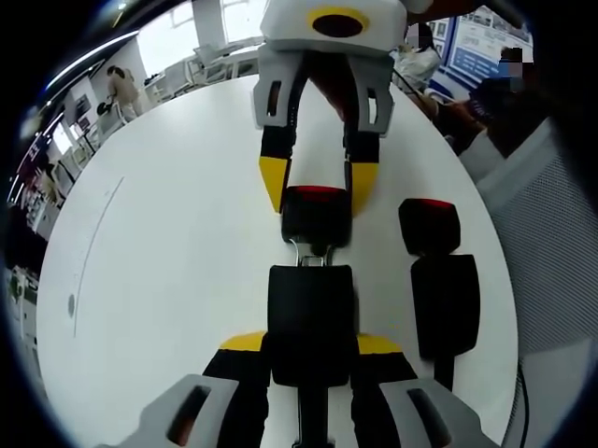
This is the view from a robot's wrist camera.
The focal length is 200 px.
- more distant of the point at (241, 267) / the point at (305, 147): the point at (305, 147)
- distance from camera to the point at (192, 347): 0.118 m
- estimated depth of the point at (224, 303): 0.136 m
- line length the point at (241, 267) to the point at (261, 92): 0.134 m
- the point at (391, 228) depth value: 0.164 m
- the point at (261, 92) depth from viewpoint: 0.110 m
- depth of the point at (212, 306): 0.135 m
